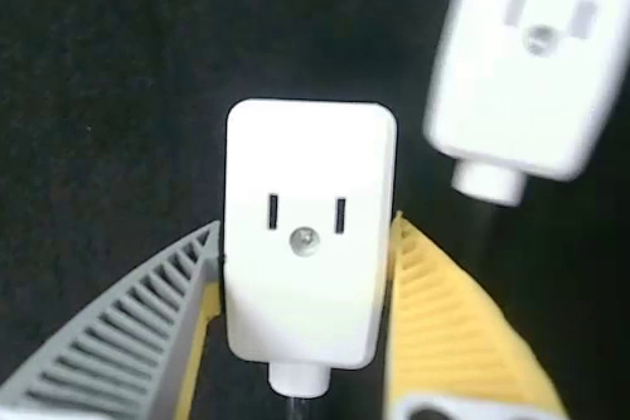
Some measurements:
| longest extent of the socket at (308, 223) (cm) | 6 |
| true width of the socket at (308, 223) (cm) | 3 |
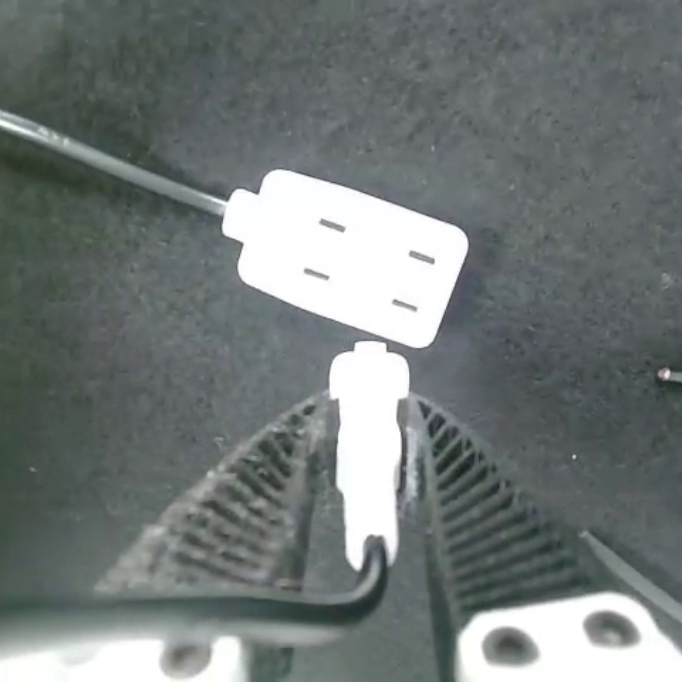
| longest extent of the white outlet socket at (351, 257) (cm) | 6 |
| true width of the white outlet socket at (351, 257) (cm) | 3 |
